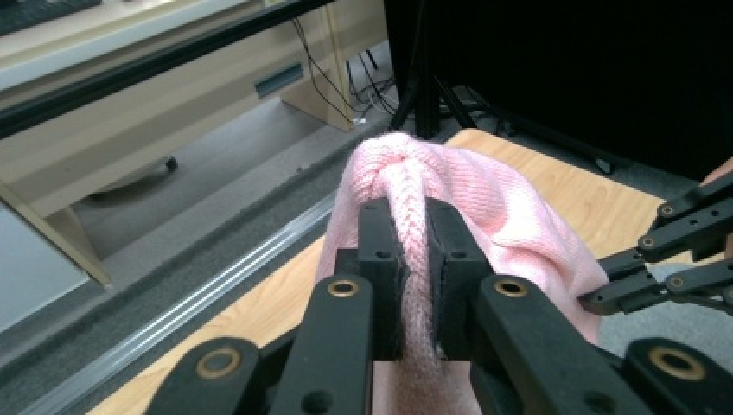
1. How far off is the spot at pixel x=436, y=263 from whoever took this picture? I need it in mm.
About 85mm.
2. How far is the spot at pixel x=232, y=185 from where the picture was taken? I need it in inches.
Approximately 62.3in.
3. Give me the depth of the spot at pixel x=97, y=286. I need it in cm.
It's roughly 125.6cm from the lens.
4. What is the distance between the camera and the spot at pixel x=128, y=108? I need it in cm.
111.9cm or so.
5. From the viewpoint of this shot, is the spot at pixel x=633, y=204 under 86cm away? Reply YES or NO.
YES
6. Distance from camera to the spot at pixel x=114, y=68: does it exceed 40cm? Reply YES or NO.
YES
